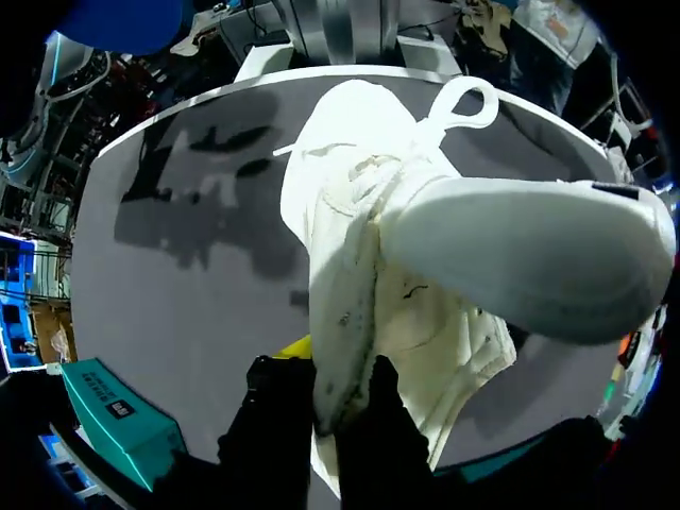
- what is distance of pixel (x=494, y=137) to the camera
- It's roughly 23.7 centimeters from the lens.
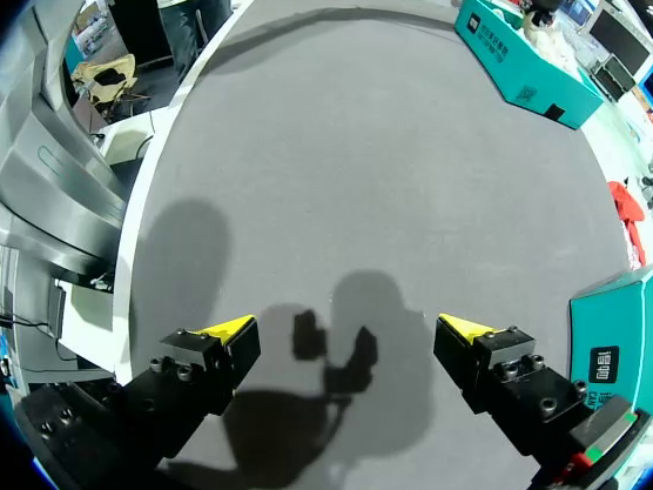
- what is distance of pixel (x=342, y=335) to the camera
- It's roughly 23.6 centimeters from the lens.
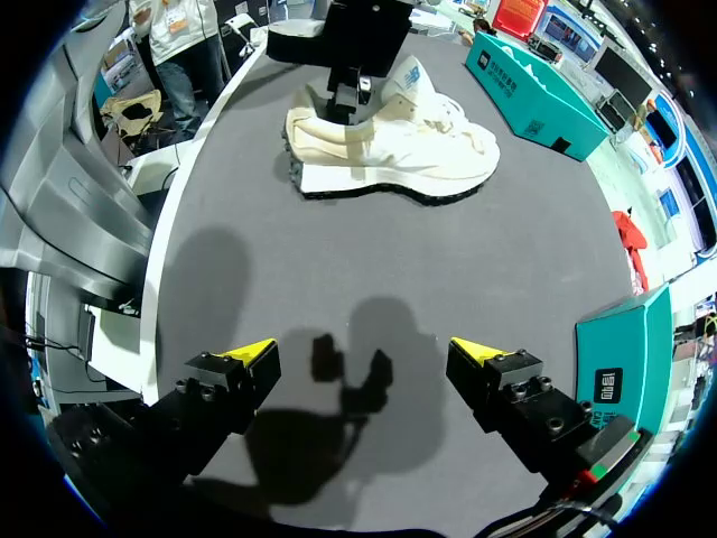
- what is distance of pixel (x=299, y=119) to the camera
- It's roughly 20.8 centimeters from the lens.
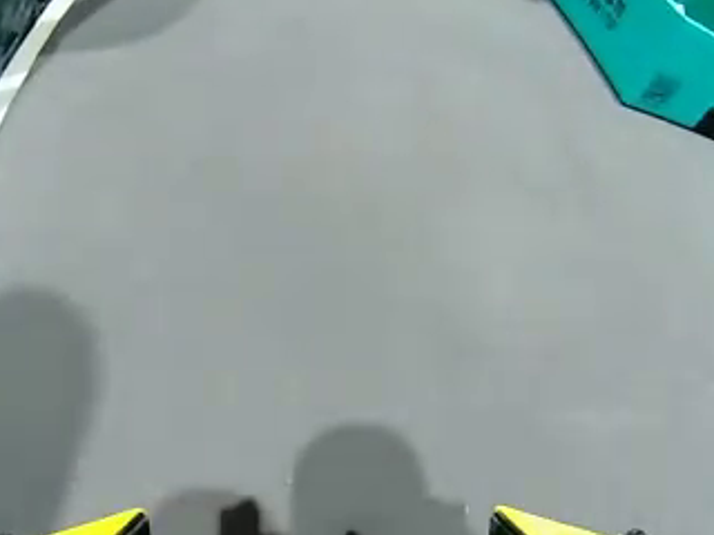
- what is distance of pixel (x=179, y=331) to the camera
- It's roughly 25.6 centimeters from the lens.
